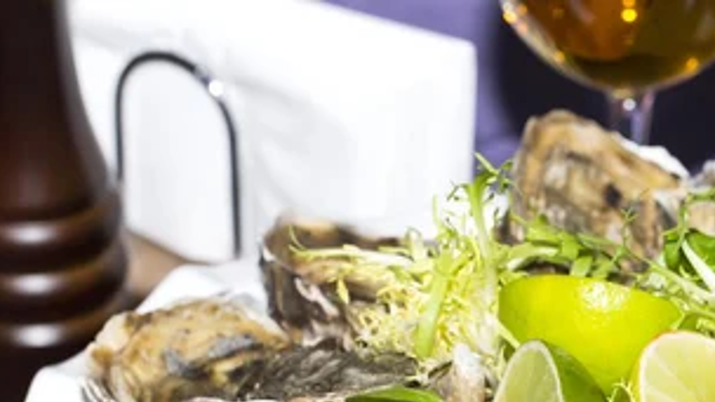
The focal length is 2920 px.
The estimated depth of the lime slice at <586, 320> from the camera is 30.6 inches.
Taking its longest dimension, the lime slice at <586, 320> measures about 1.9 inches.
